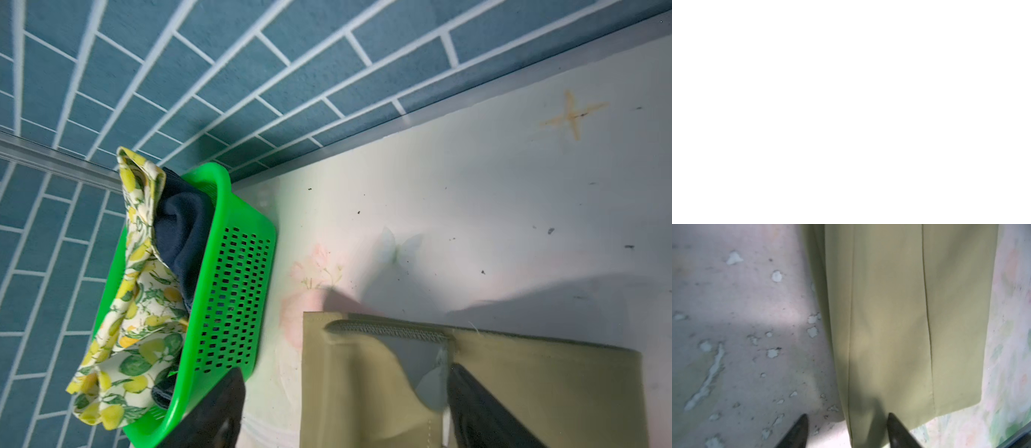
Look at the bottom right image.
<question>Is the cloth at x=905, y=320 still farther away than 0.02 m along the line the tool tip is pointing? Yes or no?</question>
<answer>Yes</answer>
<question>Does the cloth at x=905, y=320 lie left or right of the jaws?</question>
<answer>Right</answer>
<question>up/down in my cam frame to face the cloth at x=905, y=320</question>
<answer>Up</answer>
